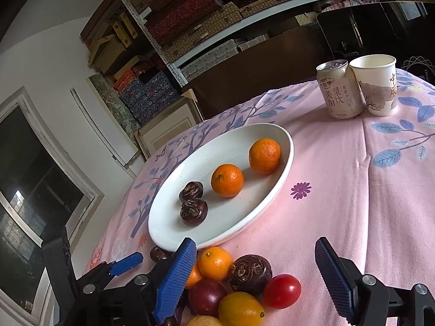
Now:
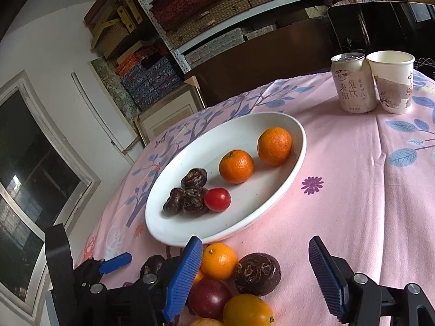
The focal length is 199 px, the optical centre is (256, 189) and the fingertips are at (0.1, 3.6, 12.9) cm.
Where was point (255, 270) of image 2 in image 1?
[248, 270]
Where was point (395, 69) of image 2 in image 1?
[378, 73]
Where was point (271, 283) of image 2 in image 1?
[262, 281]
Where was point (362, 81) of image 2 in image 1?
[346, 87]
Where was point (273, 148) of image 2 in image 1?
[263, 158]
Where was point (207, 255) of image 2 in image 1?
[205, 258]
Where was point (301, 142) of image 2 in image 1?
[289, 151]
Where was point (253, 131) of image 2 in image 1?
[244, 142]
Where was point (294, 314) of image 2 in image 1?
[284, 310]
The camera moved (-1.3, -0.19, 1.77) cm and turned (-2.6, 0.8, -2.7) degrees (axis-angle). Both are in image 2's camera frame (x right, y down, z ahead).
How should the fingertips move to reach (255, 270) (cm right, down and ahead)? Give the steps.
In image 1: (248, 270)
Lens distortion: too large to triangulate
Estimated depth ≈ 15.3 cm
Right of the camera ≈ 0.0 cm
Down from the camera ≈ 6.6 cm
From the fingertips = (right, down, depth) − fingertips = (0.0, 6.6, 15.3) − (0.1, 3.6, 12.9) = (-0.1, 3.0, 2.4) cm
If I closed now, would that point be between the fingertips? no
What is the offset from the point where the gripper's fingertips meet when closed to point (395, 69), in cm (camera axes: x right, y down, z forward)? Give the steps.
In image 1: (378, 73)
Lens distortion: too large to triangulate
Estimated depth ≈ 17.0 cm
Right of the camera ≈ 17.7 cm
Down from the camera ≈ -15.2 cm
From the fingertips = (right, down, depth) − fingertips = (17.7, -15.2, 17.0) − (0.1, 3.6, 12.9) = (17.6, -18.8, 4.1) cm
If I closed now, would that point be between the fingertips? no
